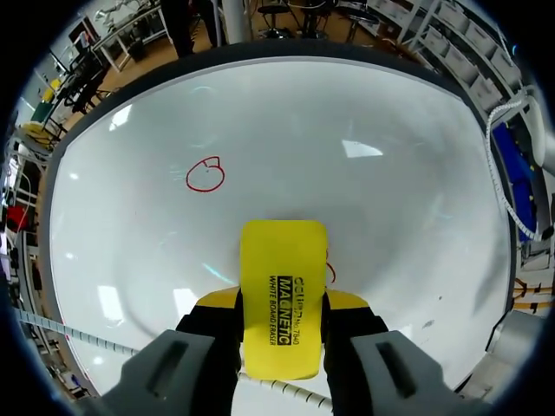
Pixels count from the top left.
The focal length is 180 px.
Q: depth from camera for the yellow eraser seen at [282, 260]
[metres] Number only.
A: 0.095
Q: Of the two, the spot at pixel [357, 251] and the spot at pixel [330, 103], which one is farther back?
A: spot at pixel [330, 103]
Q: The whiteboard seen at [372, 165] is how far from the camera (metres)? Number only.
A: 0.140
